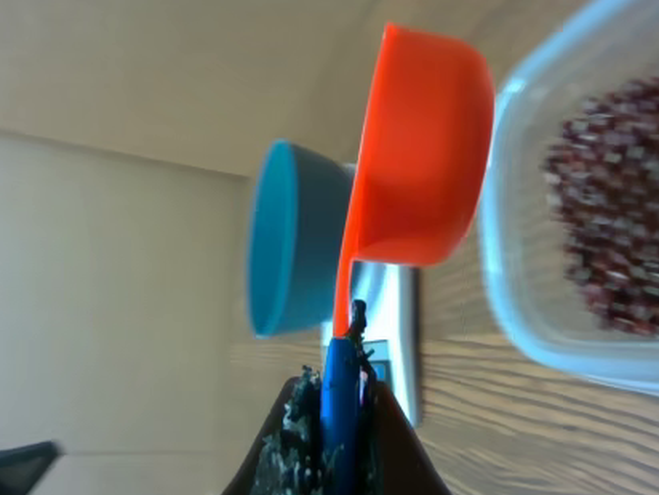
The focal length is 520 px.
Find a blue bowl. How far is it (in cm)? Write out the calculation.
Pixel: (303, 191)
Edge pixels: (281, 331), (309, 151)
Size in the image = √((309 − 281)² + (331 − 151)²) = 182 px
Physical size ≈ 14.0 cm
Depth = focal length × physical size / size in the image = 520 × 14.0 / 182 = 40.0 cm
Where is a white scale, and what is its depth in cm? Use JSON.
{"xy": [384, 281], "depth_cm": 40.5}
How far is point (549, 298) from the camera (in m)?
0.20
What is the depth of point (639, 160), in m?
0.18
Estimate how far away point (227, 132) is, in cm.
98.6
